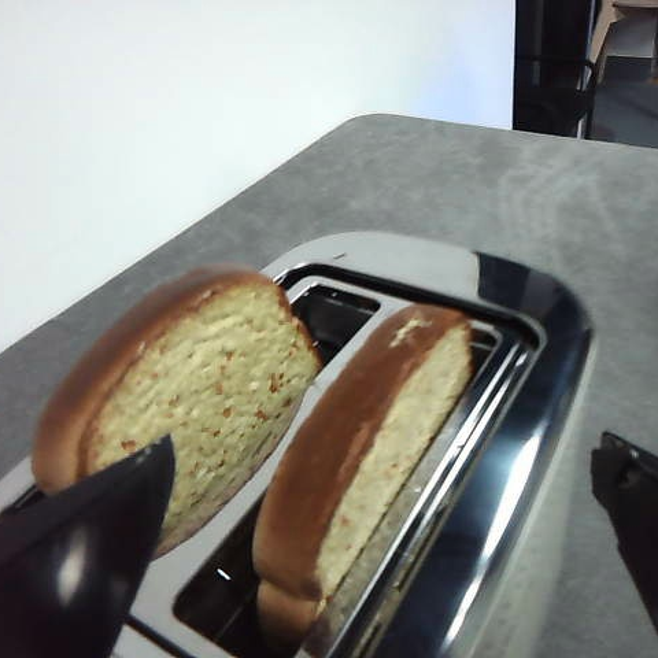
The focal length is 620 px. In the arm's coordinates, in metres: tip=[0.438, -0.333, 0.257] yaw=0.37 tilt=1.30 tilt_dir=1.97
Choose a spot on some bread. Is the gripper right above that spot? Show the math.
Bread: at (210, 362)
Spot straight below the gripper: (411, 590)
Offset right in the image ≈ -0.063 m
Offset up in the image ≈ 0.070 m
Image right, in the arm's axes = (cos(yaw), sin(yaw)) = (cos(0.37), sin(0.37)) = (0.932, 0.362)
Image up, in the arm's axes = (-sin(yaw), cos(yaw)) = (-0.362, 0.932)
Move = offset right × image right + offset up × image up = -0.063 × (0.932, 0.362) + 0.070 × (-0.362, 0.932) = (-0.084, 0.042) m
New position = tip + move = (0.438, -0.333) + (-0.084, 0.042) = (0.354, -0.291) m
Distance to move = √((-0.084)² + 0.042²) = 0.094 m
Lined up (within 0.02 m)? 0.094 ≥ 0.02, so no
